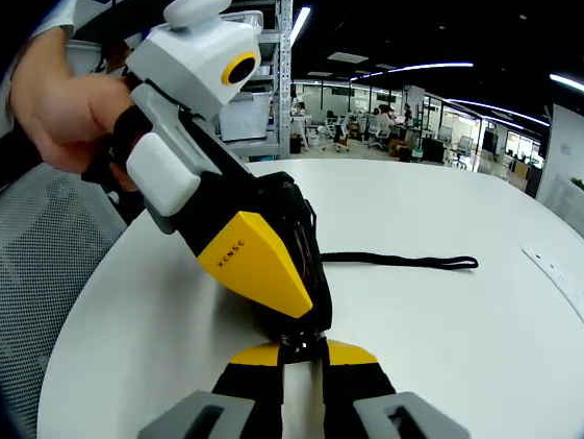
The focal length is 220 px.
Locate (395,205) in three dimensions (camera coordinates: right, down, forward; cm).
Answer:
(15.2, -2.2, 30.0)

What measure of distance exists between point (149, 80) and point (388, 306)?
213 mm

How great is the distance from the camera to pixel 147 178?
0.223 feet

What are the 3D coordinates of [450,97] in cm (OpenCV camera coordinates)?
(436.7, -363.2, 433.4)

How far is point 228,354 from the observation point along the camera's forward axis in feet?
0.373

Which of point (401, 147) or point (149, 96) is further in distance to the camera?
point (401, 147)

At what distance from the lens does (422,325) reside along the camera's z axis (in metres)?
0.123

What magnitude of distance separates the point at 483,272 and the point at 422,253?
79 mm

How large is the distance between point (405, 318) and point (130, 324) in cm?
21.1

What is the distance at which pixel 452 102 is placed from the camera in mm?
4397

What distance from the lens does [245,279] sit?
0.077 meters

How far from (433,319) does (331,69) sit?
6502mm

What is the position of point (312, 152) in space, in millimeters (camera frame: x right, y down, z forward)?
(381, -1270, 4033)

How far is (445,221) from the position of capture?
10.23 inches

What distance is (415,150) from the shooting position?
370.6cm

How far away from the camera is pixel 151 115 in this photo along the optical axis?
75 millimetres

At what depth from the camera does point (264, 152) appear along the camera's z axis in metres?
0.965

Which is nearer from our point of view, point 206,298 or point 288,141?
point 206,298

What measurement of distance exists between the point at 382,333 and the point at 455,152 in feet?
18.624

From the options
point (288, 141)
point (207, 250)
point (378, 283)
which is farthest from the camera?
point (288, 141)

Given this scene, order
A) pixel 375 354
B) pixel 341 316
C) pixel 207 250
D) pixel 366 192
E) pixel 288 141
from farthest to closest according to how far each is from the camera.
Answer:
pixel 288 141 > pixel 366 192 > pixel 341 316 > pixel 375 354 > pixel 207 250

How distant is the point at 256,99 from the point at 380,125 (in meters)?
4.261

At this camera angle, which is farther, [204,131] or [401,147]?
[401,147]
